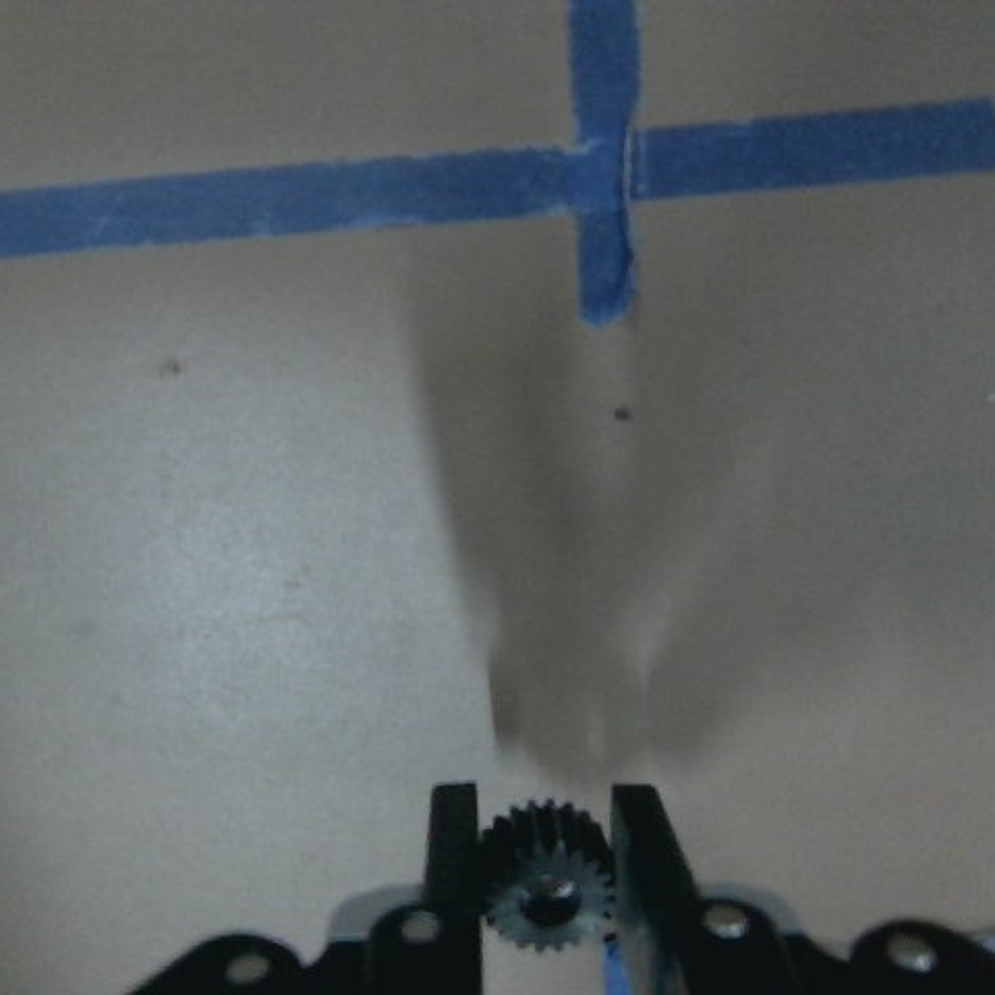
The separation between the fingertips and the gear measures 1.7 cm.
